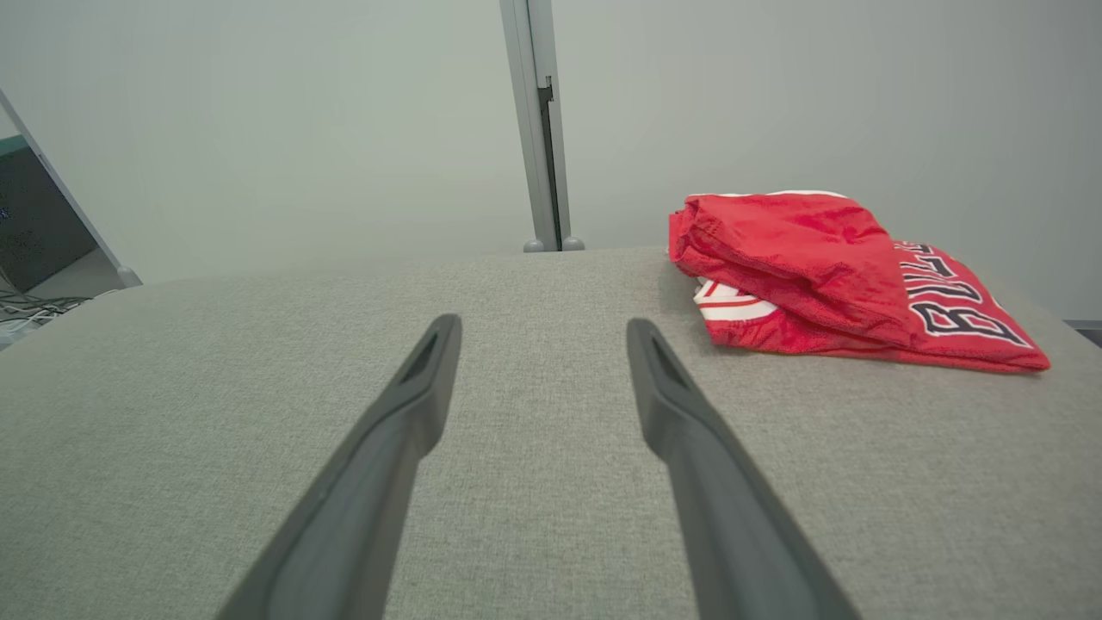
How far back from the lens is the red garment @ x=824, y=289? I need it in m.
~0.271 metres.
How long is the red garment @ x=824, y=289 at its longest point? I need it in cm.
~22.7 centimetres.
